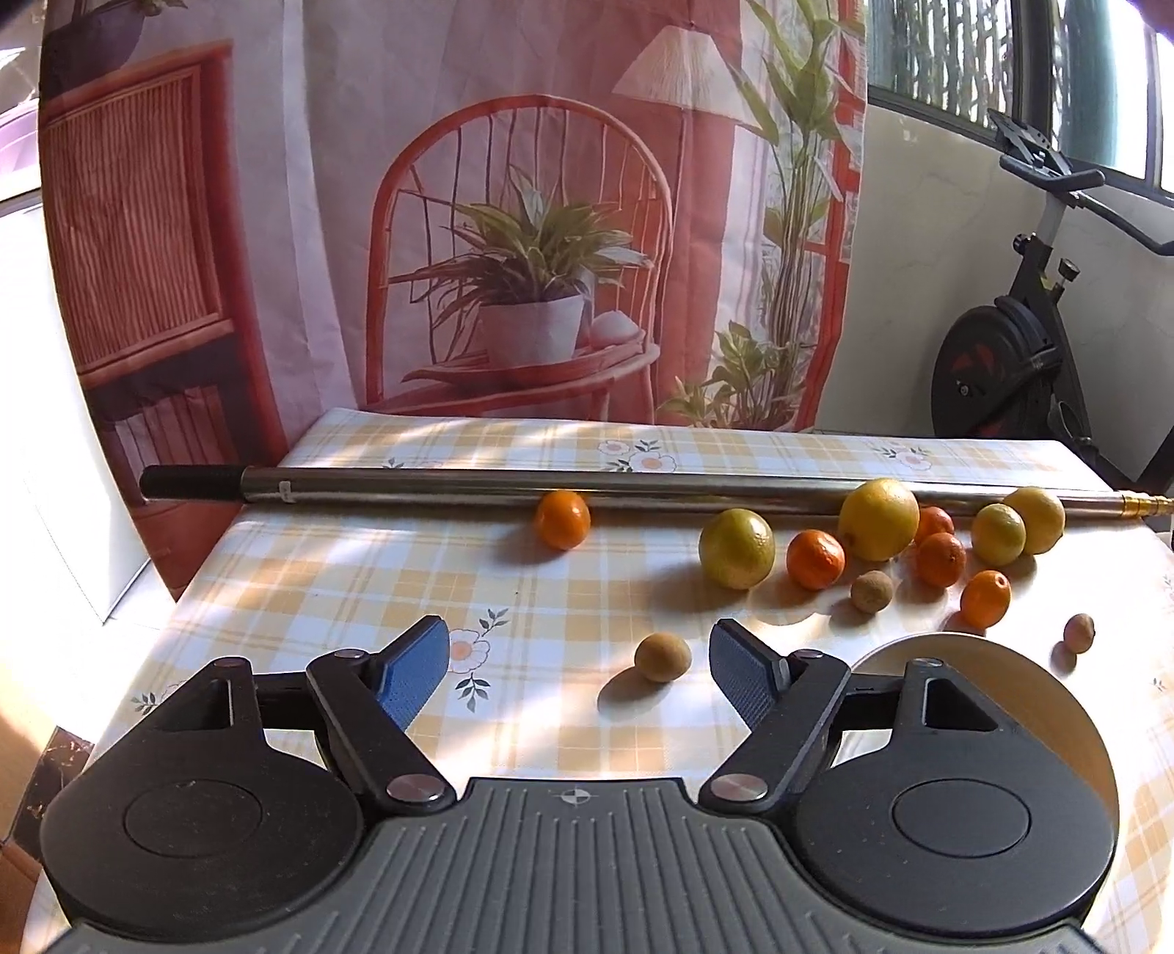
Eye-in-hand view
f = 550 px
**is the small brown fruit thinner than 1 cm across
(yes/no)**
No.

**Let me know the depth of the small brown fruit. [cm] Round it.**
26

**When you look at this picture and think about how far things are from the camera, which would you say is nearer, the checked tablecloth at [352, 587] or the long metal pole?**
checked tablecloth

